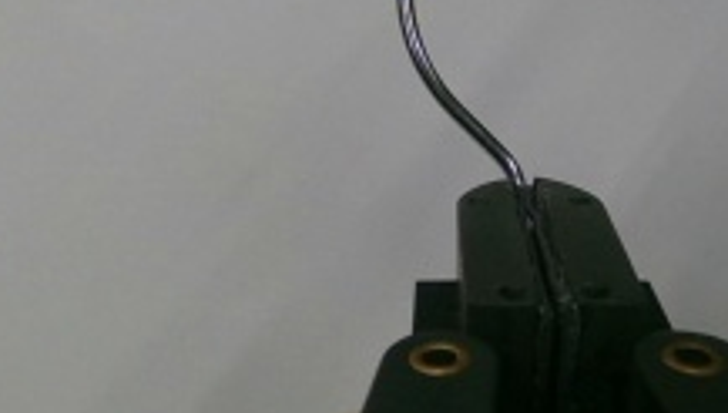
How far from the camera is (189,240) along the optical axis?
0.222m

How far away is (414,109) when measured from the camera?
9.06 inches

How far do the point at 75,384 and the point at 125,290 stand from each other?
0.093 feet

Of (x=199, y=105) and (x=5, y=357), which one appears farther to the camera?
(x=199, y=105)

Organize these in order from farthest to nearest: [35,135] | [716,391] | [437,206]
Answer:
1. [35,135]
2. [437,206]
3. [716,391]

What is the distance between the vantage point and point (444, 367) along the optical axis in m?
0.071

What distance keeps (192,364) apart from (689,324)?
0.130 meters

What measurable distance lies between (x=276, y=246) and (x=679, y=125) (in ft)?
0.404

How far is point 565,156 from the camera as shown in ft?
0.684

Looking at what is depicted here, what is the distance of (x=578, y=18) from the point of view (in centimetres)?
23.6

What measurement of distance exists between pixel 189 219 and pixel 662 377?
0.588 feet

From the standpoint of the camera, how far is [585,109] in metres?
0.216

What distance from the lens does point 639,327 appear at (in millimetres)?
75

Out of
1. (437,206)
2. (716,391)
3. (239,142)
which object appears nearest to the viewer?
(716,391)

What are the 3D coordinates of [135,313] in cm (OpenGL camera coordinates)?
(-6.3, -3.0, -21.2)

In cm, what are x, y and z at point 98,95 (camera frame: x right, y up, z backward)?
(-9.1, 3.8, -26.3)

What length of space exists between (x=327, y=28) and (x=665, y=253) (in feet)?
0.456

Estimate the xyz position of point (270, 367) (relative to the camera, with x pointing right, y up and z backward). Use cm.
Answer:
(-2.4, -4.2, -19.4)

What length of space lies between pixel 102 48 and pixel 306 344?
14.7 cm

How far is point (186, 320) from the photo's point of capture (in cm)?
20.7

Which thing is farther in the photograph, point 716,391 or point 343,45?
point 343,45

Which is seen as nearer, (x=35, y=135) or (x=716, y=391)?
(x=716, y=391)

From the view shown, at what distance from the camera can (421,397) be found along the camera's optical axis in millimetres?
66
